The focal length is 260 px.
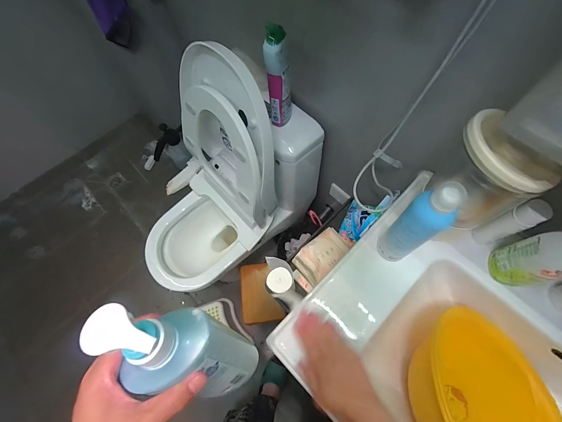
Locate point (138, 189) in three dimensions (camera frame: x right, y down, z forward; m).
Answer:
(-0.884, -0.135, 1.633)

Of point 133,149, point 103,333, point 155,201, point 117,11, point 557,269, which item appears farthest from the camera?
point 133,149

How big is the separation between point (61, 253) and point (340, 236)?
1522mm

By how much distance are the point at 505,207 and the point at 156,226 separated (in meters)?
1.078

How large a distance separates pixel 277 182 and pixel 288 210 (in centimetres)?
20.2

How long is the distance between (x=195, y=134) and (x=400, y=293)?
707mm

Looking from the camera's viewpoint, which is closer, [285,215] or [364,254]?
[364,254]

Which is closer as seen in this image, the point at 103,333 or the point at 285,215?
the point at 103,333

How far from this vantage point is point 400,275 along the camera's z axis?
526 millimetres

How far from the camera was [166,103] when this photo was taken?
4.593ft

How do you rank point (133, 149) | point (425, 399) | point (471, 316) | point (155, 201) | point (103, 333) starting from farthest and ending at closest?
point (133, 149)
point (155, 201)
point (471, 316)
point (425, 399)
point (103, 333)

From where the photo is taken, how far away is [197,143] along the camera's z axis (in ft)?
2.789

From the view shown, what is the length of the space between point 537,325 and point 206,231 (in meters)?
1.069

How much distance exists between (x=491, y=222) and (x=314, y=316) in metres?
0.375

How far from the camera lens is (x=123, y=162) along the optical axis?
1709 mm

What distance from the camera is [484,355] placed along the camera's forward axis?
0.576 m

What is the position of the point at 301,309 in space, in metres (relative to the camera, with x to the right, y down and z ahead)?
(0.039, 0.188, 0.503)

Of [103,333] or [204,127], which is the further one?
[204,127]

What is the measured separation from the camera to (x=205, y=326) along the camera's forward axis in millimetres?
249

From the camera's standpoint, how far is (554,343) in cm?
50.4

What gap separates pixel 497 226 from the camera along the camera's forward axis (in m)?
0.487

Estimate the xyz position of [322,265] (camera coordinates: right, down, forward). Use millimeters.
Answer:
(98, 130, 632)

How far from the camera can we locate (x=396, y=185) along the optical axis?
0.738m
